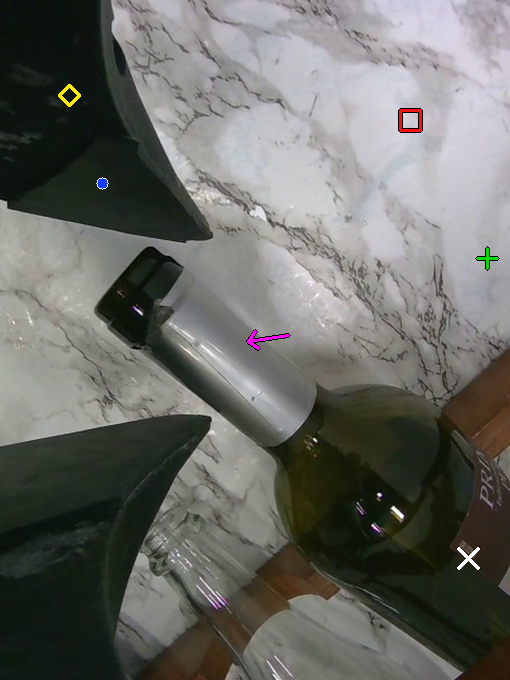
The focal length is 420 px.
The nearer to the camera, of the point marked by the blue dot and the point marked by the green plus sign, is the point marked by the blue dot.
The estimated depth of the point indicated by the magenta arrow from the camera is 127 millimeters.
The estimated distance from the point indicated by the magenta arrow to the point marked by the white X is 95 millimeters.
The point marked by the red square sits 200 millimeters from the camera.
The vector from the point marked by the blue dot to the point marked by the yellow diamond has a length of 34 millimeters.
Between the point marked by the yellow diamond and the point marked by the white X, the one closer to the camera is the point marked by the yellow diamond.
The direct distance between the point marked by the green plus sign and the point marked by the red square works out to 79 millimeters.
